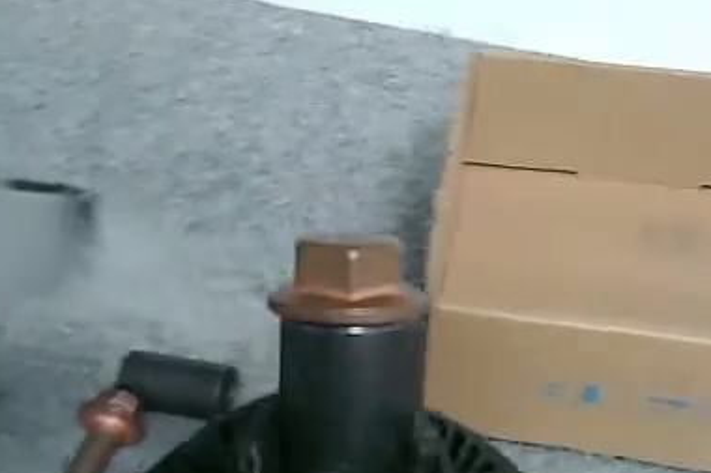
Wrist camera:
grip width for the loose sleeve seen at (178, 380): 0.017 meters
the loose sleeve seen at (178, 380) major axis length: 0.036 meters
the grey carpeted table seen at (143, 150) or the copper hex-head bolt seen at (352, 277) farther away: the grey carpeted table
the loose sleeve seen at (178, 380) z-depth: 0.255 meters
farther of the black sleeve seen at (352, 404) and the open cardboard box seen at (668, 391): the open cardboard box
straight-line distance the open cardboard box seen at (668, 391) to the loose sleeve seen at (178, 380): 0.142 meters
